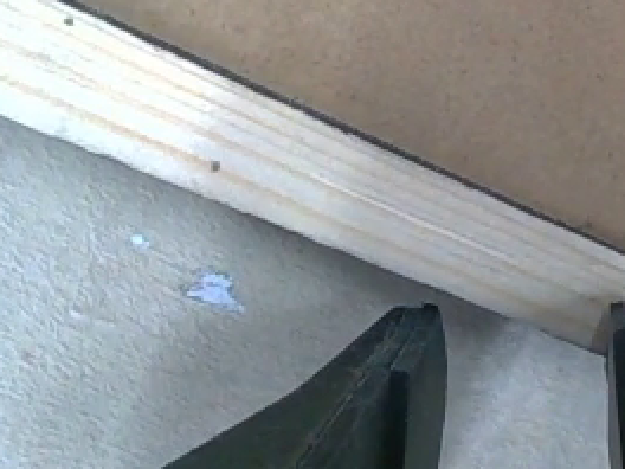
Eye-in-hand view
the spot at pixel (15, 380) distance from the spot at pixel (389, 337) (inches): 2.1
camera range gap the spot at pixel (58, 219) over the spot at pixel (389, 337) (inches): 0.8
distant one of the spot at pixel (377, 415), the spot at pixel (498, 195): spot at pixel (498, 195)
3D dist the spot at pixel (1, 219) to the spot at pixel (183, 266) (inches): 0.9
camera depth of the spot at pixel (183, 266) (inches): 6.0
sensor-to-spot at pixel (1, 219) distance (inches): 5.8
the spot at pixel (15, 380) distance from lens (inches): 6.0
